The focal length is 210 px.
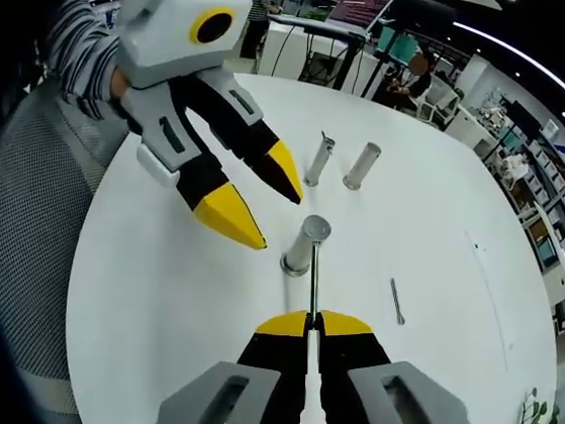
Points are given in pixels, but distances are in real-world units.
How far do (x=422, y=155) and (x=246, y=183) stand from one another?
16.04 inches

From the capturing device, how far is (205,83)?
122mm

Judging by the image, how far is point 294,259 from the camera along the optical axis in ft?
0.547

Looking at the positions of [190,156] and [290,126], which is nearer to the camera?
[190,156]

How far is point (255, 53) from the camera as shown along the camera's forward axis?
259.9 centimetres

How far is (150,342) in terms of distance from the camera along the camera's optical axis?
0.393 feet

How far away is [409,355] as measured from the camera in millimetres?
147

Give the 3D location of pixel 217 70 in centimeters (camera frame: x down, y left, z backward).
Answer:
(-10.5, 5.1, -12.9)

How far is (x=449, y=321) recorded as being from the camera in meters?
0.174

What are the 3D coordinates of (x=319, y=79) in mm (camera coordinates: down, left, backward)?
(-1483, -381, -2028)

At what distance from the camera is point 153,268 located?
0.157m

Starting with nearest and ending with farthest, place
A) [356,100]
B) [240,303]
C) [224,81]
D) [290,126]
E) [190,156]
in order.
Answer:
[190,156], [224,81], [240,303], [290,126], [356,100]

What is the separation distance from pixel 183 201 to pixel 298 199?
123 millimetres

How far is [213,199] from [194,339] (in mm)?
110

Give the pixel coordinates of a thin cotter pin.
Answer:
(312, 280)

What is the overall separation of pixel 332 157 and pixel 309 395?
288 mm

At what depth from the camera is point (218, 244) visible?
185 millimetres

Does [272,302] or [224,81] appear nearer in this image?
[224,81]

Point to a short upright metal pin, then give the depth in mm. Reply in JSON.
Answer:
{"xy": [302, 246], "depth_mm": 149}

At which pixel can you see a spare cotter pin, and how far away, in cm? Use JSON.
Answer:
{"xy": [397, 301], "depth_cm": 18.2}
